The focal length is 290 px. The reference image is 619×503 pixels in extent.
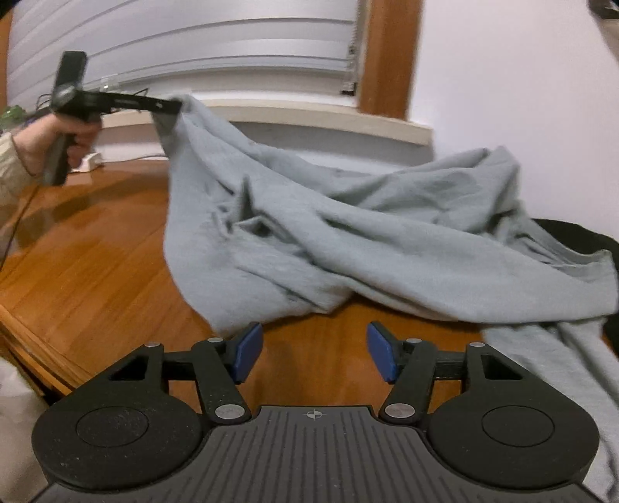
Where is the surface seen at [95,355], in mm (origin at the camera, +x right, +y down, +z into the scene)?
(-150, 62, 147)

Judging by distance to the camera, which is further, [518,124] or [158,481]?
[518,124]

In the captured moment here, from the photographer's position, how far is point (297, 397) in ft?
0.49

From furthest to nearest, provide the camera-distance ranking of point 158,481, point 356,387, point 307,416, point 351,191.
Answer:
point 351,191 > point 356,387 > point 307,416 > point 158,481

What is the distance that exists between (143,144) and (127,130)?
0.182 ft

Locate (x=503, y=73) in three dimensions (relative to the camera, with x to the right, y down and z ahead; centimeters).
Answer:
(29.2, -29.7, 30.1)

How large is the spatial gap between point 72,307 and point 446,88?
519 mm

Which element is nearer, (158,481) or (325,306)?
(158,481)

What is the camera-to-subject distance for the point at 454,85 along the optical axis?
330 millimetres

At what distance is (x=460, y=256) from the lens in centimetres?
21.4

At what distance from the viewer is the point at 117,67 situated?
43.1cm

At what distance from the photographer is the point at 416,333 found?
20.0 cm

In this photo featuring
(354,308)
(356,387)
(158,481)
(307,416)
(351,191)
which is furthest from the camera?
(351,191)

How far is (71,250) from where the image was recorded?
0.23 metres

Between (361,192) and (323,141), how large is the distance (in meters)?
0.18

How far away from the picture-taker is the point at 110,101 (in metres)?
0.23

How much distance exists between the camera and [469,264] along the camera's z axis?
21.2 centimetres

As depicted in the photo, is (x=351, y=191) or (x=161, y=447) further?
(x=351, y=191)

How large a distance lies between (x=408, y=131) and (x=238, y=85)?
0.32 metres

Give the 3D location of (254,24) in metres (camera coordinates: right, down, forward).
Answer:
(-0.110, -0.434, 0.379)

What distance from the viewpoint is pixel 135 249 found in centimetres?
25.0

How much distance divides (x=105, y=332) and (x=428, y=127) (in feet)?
1.49

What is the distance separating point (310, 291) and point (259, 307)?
3.9 centimetres
